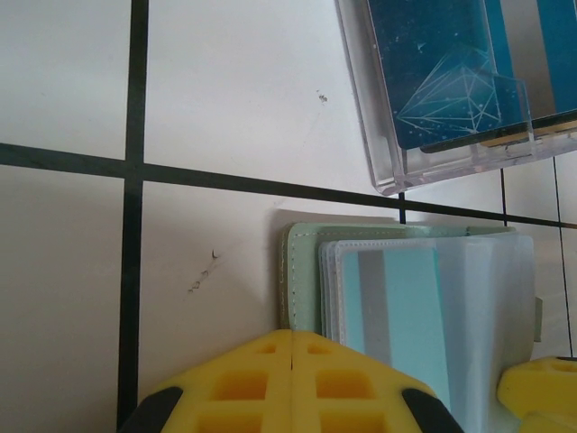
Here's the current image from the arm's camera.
* **the teal card at pixel (406,307) to the dark blue card at pixel (433,63) dist:** 0.080 m
* **the spot at (416,268) distance from viewpoint:** 0.119 m
* **deeper of the dark blue card at pixel (433,63) and the spot at (465,233):** the spot at (465,233)
* **depth reading for the teal card at pixel (406,307):** 0.114 m
* **the spot at (416,268) ↔ the spot at (393,410) distance:** 0.069 m
* **estimated depth of the spot at (415,46):** 0.118 m
* **nearer item, the spot at (393,410) vs the spot at (544,218):** the spot at (393,410)
* **camera-to-spot at (230,344) distance:** 0.089 m
